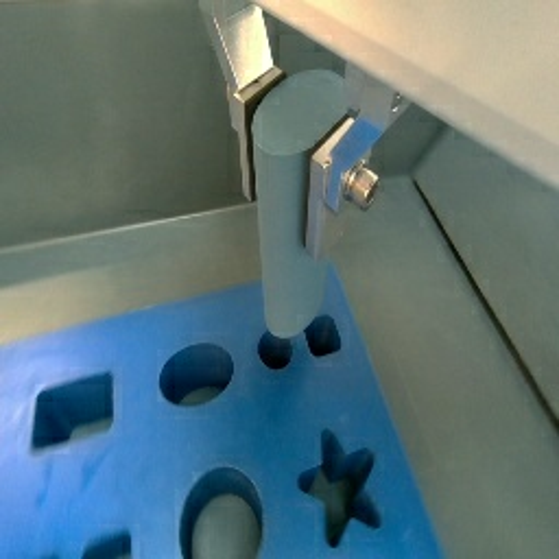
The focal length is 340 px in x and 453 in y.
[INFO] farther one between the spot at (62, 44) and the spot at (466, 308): spot at (466, 308)
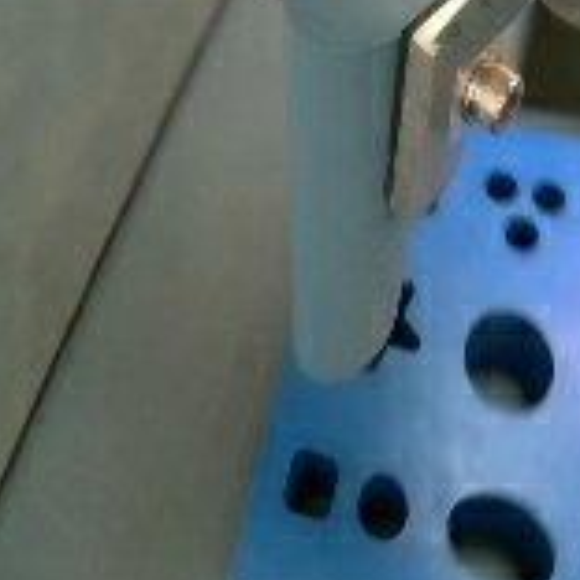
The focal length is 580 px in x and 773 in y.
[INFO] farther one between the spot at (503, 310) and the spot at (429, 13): spot at (503, 310)
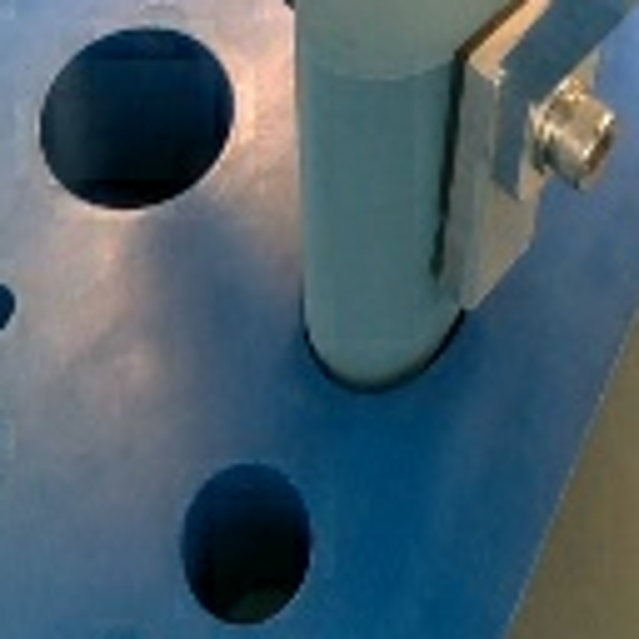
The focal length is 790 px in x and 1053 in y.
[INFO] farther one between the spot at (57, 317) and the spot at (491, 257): spot at (57, 317)
